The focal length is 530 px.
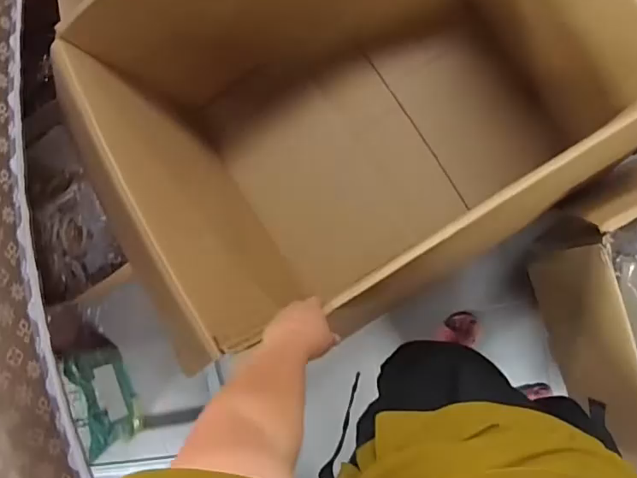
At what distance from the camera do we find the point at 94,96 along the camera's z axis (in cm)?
89.5

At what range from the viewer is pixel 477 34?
115.4cm

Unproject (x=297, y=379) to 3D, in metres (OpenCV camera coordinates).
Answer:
(-0.020, 0.125, 0.460)

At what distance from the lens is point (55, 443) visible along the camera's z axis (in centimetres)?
54.5

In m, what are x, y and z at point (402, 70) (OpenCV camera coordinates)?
(0.201, -0.422, 1.256)

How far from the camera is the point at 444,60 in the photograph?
1.223 meters

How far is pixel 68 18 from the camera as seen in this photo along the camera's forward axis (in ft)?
2.463

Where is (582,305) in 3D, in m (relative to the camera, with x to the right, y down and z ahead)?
(0.408, 0.094, 0.741)

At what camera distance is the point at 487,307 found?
118.6cm

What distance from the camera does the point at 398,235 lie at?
1.233 metres

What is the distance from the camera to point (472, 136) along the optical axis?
1212 mm

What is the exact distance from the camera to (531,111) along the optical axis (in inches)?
45.74
